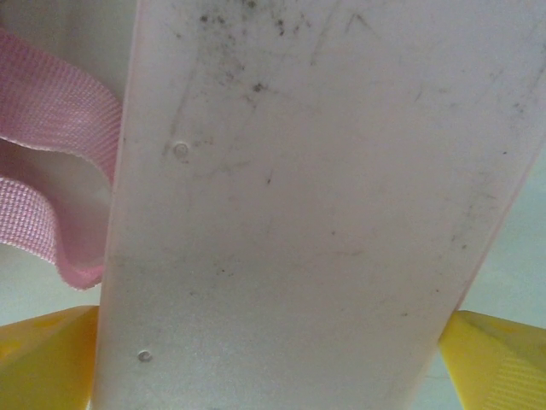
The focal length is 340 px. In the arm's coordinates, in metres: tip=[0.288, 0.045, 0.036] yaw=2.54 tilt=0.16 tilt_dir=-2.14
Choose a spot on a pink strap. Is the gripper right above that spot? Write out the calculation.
Pink strap: at (55, 108)
Where the gripper would land: (276, 325)
Gap right in the image ≈ -0.061 m
Gap up in the image ≈ 0.059 m
Image right, in the arm's axes = (cos(yaw), sin(yaw)) = (cos(2.54), sin(2.54)) = (-0.824, 0.566)
Image up, in the arm's axes = (-sin(yaw), cos(yaw)) = (-0.566, -0.824)
Move = gap right · image right + gap up · image up = -0.061 · (-0.824, 0.566) + 0.059 · (-0.566, -0.824) = (0.017, -0.083) m
Goal = tip + move = (0.288, 0.045) + (0.017, -0.083) = (0.305, -0.038) m
Length of the move = √(0.017² + (-0.083)²) = 0.085 m
Lined up (within 0.02 m)? 0.085 ≥ 0.02, so no
